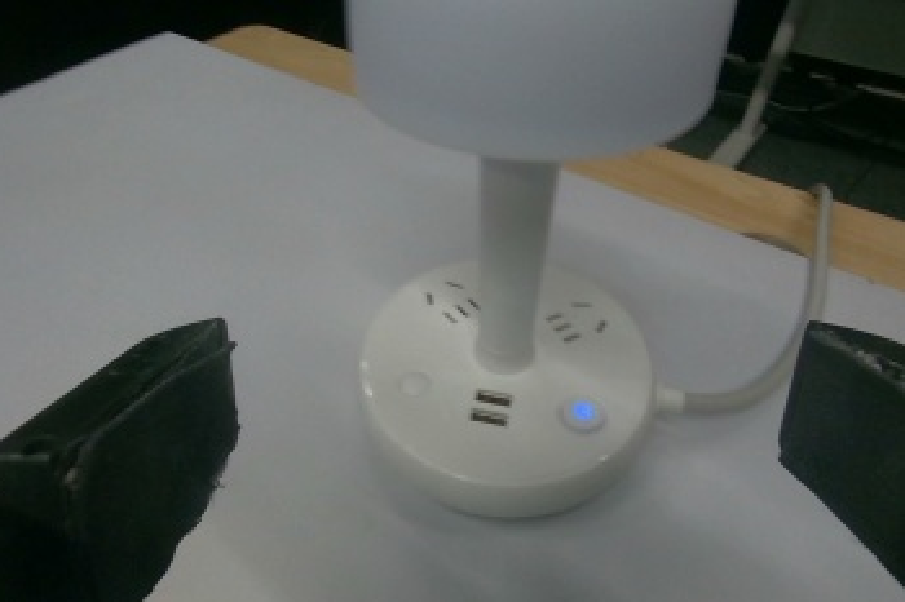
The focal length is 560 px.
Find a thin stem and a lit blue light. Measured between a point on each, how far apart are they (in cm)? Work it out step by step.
Thin stem: at (513, 259), depth ≈ 17.8 cm
Lit blue light: at (577, 414), depth ≈ 20.0 cm
Gap in the image plane ≈ 5.9 cm
Depth gap = 20.0 − 17.8 = 2.2 cm
Total distance = √(gap in the image plane² + depth gap²) = √(5.9² + 2.2²) = 6.3 cm
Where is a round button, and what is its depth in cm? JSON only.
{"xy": [415, 386], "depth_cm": 21.3}
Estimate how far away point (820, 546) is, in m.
0.199
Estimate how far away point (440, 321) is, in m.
0.234
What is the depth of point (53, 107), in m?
0.429
